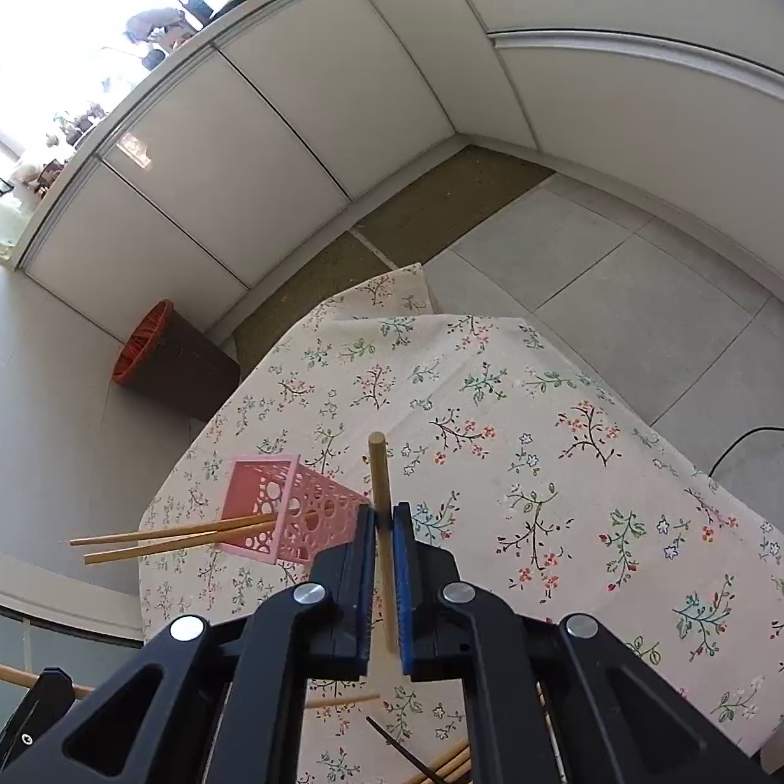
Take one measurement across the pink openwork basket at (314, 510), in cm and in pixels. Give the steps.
Physical span ≈ 6.6 cm
Opposite edges: (281, 559), (304, 467)
Apparent span = sqrt((304 - 281)^2 + (559 - 467)^2) = 95 px
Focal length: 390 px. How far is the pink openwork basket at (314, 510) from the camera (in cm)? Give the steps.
Distance = focal length * physical span / apparent span = 390 * 6.6 / 95 = 27.1 cm
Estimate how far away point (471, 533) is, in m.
0.281
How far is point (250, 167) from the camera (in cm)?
84.8
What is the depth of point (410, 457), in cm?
33.9
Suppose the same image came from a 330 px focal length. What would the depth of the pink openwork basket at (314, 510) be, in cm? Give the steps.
Distance = focal length * physical span / apparent span = 330 * 6.6 / 95 = 22.9 cm
